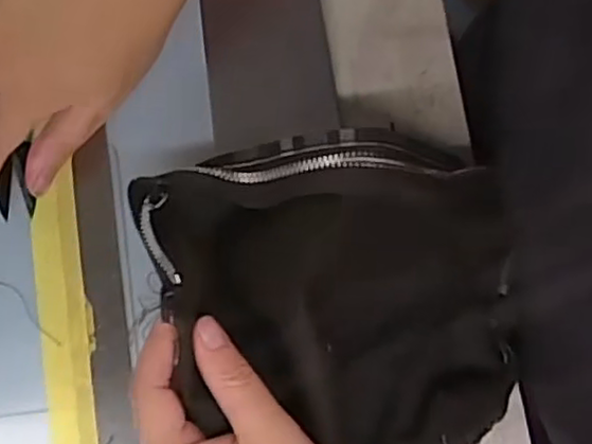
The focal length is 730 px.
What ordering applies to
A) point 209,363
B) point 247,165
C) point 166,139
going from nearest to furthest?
1. point 209,363
2. point 247,165
3. point 166,139

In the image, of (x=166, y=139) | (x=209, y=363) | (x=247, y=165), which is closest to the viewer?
(x=209, y=363)

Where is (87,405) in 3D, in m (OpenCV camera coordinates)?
(-0.103, 0.090, 0.354)

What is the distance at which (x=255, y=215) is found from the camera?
0.330 meters

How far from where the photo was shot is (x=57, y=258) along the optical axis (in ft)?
1.180

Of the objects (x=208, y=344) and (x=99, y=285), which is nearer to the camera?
(x=208, y=344)

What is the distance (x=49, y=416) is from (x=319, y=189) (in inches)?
6.88

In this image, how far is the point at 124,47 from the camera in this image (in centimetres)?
32.0

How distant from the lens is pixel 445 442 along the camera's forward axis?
0.369 metres

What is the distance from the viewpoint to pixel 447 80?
1.339 feet

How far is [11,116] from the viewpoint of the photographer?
1.022ft

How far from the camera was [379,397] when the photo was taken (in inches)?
14.28

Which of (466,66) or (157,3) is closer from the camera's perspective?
(157,3)

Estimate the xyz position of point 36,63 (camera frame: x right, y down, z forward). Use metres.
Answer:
(-0.113, -0.069, 0.307)

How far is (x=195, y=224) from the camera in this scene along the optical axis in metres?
0.337

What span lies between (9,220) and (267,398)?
164 mm

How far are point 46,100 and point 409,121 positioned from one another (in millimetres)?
196

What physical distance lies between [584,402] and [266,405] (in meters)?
0.127

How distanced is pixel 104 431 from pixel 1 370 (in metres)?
0.059

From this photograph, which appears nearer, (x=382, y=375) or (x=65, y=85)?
(x=65, y=85)

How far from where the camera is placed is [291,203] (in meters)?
0.320

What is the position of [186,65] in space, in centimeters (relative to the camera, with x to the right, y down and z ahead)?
(-5.9, -8.5, 39.0)

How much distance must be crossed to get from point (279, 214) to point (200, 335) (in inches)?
2.49
